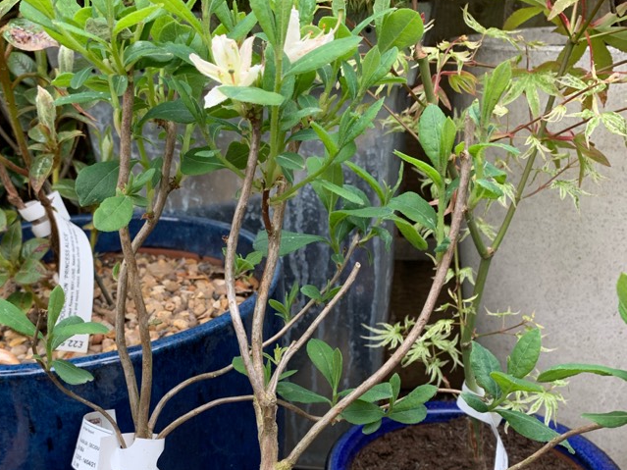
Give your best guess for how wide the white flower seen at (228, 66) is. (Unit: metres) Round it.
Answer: A gripper closing on the white flower seen at (228, 66) needs an opening of about 0.05 m.
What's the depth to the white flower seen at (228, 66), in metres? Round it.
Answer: From the lens, the white flower seen at (228, 66) is about 0.81 m away.
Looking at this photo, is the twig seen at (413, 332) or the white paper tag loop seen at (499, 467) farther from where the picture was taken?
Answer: Looking at the twig seen at (413, 332) and the white paper tag loop seen at (499, 467), the one further back is the white paper tag loop.
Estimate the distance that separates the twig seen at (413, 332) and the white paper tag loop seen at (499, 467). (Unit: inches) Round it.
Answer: From the twig seen at (413, 332) to the white paper tag loop seen at (499, 467) it is 12 in.
